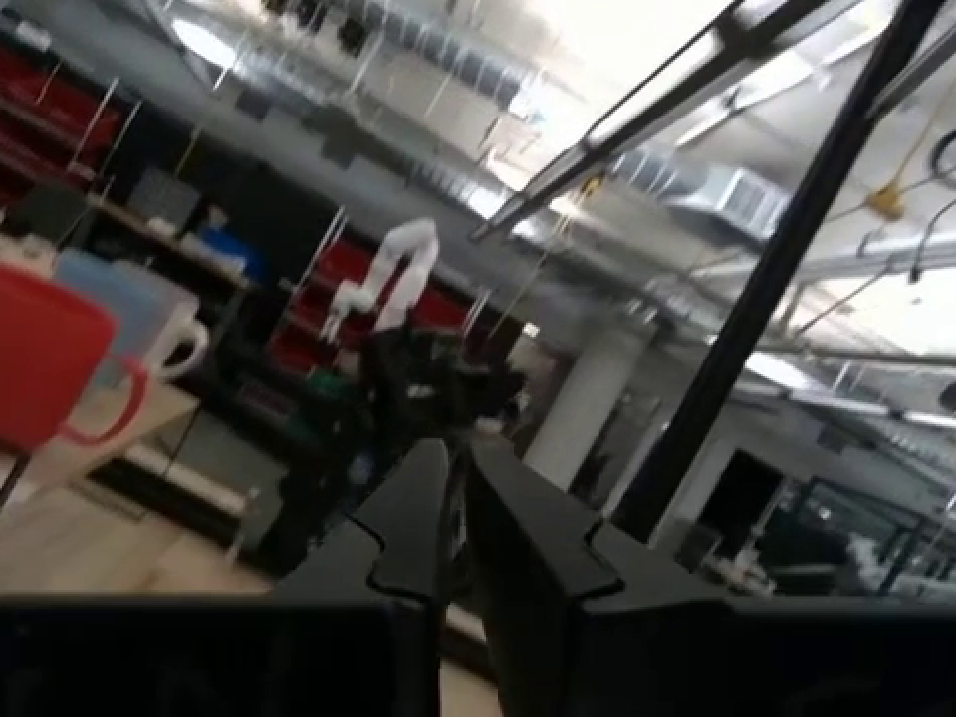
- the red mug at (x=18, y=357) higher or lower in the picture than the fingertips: higher
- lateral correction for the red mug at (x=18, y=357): left
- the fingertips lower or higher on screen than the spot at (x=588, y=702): higher
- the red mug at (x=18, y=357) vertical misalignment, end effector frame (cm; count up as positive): -6
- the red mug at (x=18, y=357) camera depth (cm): 35
